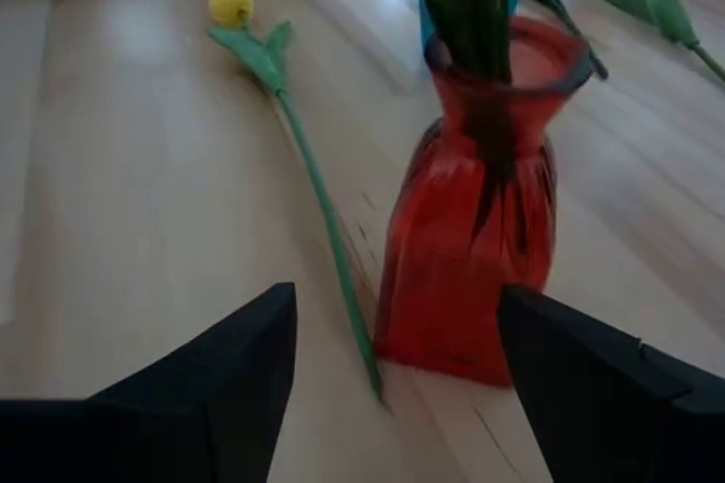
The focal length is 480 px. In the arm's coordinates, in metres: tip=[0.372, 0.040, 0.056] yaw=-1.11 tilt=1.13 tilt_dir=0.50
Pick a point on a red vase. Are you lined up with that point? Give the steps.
Red vase: at (470, 249)
Spot straight below the gripper: (405, 420)
Gap right in the picture ≈ 0.019 m
Gap up in the picture ≈ 0.022 m
Picture right, in the arm's axes = (cos(yaw), sin(yaw)) = (cos(-1.11), sin(-1.11)) = (0.445, -0.896)
Picture up, in the arm's axes = (-sin(yaw), cos(yaw)) = (0.896, 0.445)
Move = gap right × picture right + gap up × picture up = 0.019 × (0.445, -0.896) + 0.022 × (0.896, 0.445) = (0.028, -0.007) m
New position = tip + move = (0.372, 0.040) + (0.028, -0.007) = (0.400, 0.033) m
Distance to move = √(0.028² + (-0.007)²) = 0.029 m
Lined up (within 0.02 m)? 0.029 ≥ 0.02, so no
